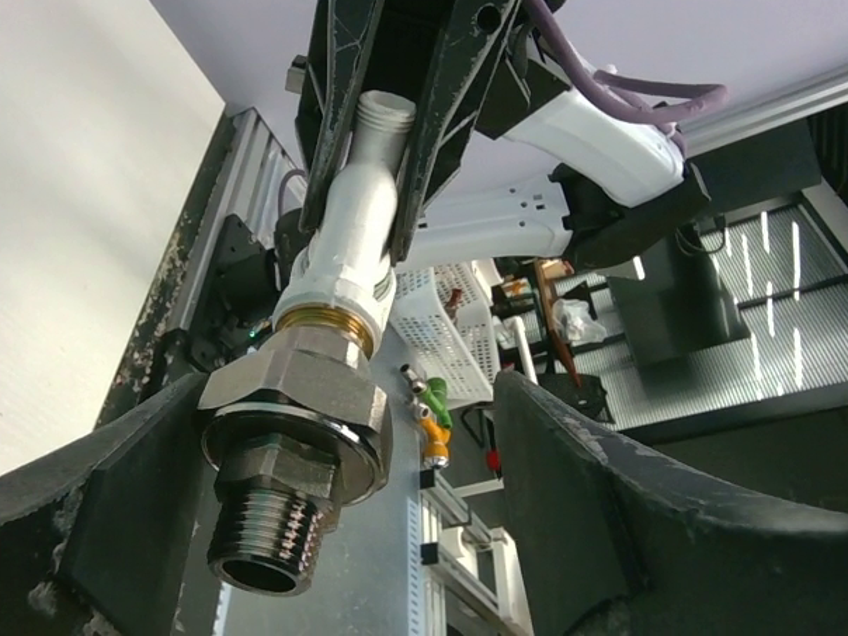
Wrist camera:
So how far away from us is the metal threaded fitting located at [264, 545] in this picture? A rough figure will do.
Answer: Approx. 0.10 metres
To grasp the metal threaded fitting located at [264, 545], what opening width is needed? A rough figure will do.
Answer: Approx. 0.02 metres
